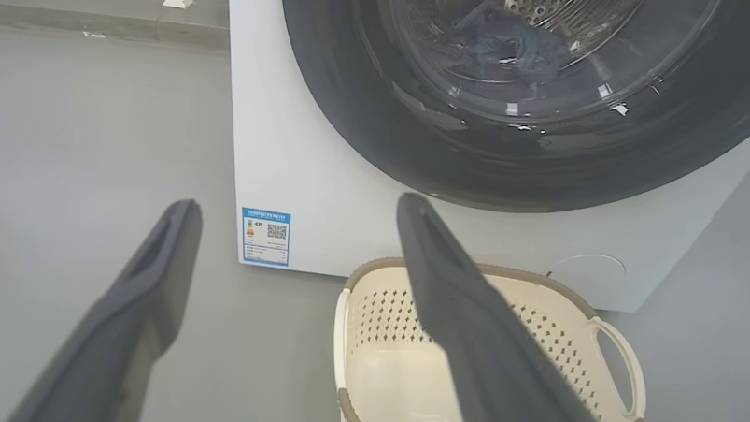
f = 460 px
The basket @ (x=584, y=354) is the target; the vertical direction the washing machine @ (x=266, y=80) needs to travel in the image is down.
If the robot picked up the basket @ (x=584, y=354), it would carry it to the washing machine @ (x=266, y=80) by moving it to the left in the frame.
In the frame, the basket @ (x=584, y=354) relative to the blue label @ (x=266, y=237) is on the right.
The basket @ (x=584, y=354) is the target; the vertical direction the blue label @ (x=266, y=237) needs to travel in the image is down.
